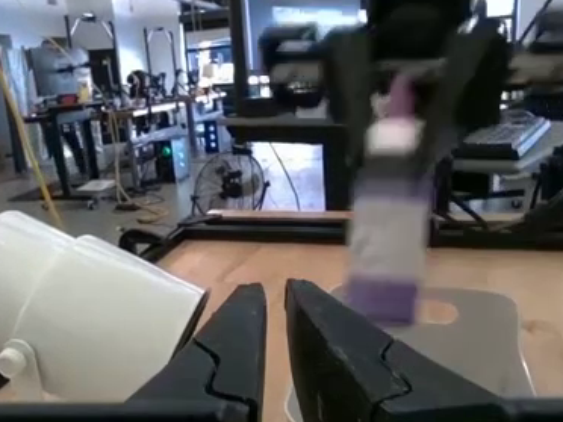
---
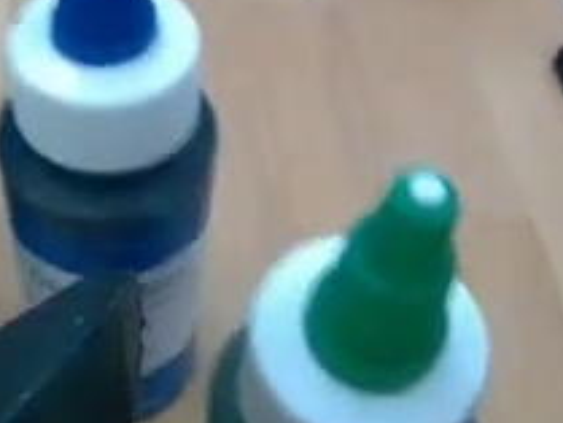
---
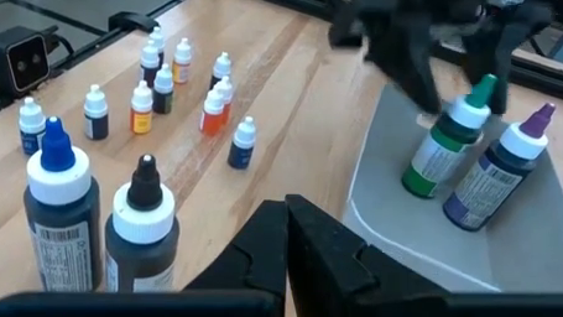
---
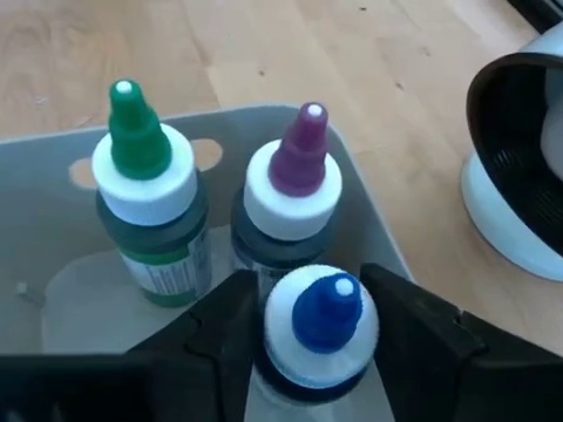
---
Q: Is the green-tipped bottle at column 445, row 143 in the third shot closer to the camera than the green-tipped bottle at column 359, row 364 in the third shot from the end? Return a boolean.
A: false
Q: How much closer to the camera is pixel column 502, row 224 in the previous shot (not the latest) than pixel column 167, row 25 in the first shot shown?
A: 4956 mm
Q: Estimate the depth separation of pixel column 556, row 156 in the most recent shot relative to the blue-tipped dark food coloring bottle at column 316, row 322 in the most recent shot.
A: 92 mm
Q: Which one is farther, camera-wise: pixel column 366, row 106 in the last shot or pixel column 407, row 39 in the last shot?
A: pixel column 407, row 39 in the last shot
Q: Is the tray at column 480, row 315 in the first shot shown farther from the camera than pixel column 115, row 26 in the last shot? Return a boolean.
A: true
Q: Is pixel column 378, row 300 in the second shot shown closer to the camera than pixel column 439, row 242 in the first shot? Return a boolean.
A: true
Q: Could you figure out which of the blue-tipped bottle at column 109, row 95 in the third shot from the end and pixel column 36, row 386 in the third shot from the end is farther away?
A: the blue-tipped bottle at column 109, row 95 in the third shot from the end
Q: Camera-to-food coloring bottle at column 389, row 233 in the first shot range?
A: 224 mm
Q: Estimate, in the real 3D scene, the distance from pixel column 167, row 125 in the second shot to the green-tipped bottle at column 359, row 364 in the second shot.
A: 46 mm
